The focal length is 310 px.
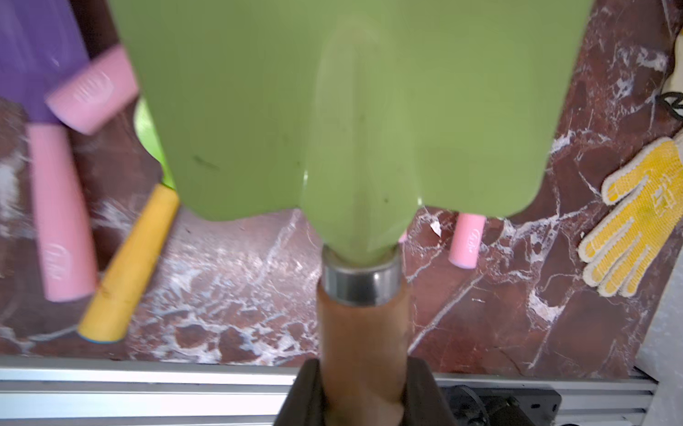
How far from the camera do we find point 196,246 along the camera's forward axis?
9.85 inches

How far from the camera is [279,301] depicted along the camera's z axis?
277mm

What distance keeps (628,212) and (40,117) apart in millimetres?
554

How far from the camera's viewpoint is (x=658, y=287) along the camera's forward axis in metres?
0.41

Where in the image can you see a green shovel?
(356, 69)

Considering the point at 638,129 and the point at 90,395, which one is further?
the point at 638,129

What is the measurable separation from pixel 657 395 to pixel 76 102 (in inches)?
30.69

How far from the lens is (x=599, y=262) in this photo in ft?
1.17

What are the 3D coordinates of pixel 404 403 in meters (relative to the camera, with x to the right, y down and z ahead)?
(0.017, 0.046, 0.081)

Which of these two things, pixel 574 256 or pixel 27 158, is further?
pixel 574 256

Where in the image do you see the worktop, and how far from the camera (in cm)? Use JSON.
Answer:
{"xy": [236, 298], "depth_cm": 26.8}

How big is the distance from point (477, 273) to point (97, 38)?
1.190 ft

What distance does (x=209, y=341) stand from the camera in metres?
0.27

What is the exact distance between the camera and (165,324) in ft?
0.85

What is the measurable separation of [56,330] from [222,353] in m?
0.12

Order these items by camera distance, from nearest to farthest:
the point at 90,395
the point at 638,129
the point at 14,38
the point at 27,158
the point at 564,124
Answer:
the point at 14,38 → the point at 27,158 → the point at 90,395 → the point at 564,124 → the point at 638,129

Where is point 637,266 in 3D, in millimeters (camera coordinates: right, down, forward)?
(388, 66, 377)

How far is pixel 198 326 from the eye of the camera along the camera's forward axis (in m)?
0.27

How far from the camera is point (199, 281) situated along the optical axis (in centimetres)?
25.7
